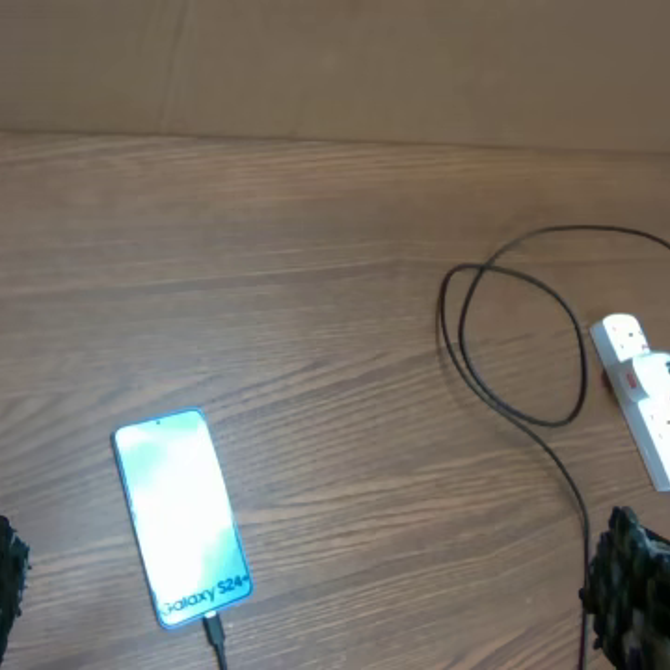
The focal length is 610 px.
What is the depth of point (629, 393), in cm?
67.7
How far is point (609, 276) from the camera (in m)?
0.784
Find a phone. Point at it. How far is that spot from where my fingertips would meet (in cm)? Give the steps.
Where the fingertips would meet: at (312, 550), depth ≈ 9.5 cm
Phone: at (181, 514), depth ≈ 48.1 cm
Forward = object depth - fingertip depth = 48.1 - 9.5 = 38.6 cm
Right of the fingertips ≈ -10.8 cm
Down from the fingertips ≈ 10.8 cm
Distance = √(forward² + right² + down²) = √(38.6² + (-10.8)² + 10.8²) = 41.5 cm
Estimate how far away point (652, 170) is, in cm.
91.0
